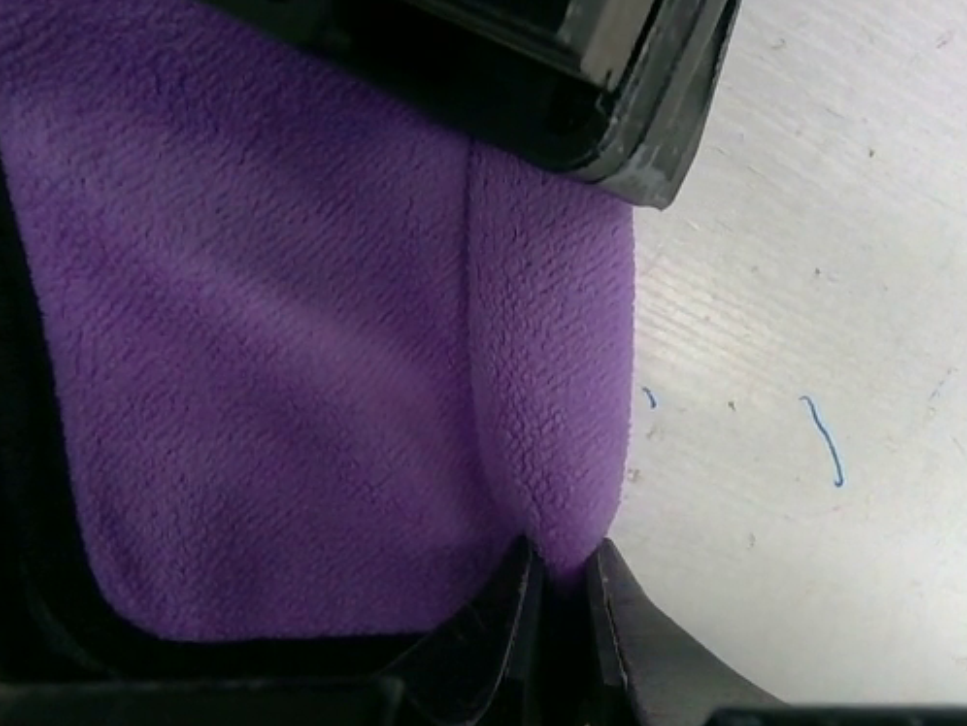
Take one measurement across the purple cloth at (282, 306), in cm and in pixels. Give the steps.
True size ≈ 10.3 cm
Edges: (42, 316), (632, 293)
Size in pixels = √((632 - 42)² + (316 - 293)²) = 590 px
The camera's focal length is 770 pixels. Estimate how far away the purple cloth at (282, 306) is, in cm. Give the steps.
Distance = focal length × true size / size in pixels = 770 × 10.3 / 590 = 13.4 cm
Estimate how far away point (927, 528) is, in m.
0.19
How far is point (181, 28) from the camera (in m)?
0.12
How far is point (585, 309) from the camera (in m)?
0.13
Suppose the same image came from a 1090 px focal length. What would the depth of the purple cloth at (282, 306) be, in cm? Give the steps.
Distance = focal length × true size / size in pixels = 1090 × 10.3 / 590 = 19.0 cm
